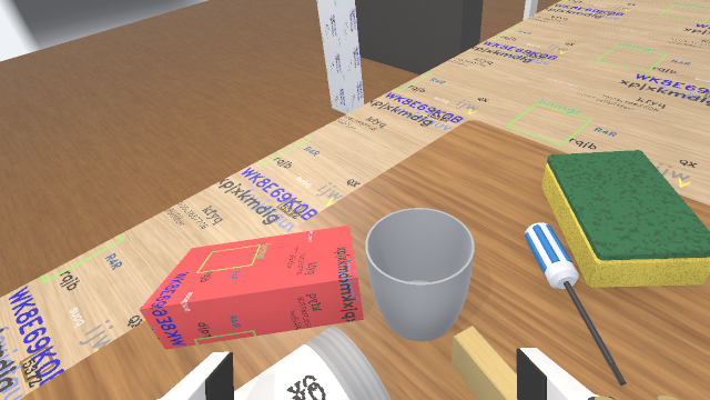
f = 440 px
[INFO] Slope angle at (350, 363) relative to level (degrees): 12°
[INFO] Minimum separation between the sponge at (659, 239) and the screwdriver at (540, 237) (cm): 0.6 cm
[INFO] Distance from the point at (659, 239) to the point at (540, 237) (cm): 6.2 cm
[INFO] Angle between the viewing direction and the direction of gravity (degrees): 51°
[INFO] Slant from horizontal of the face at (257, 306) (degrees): 90°
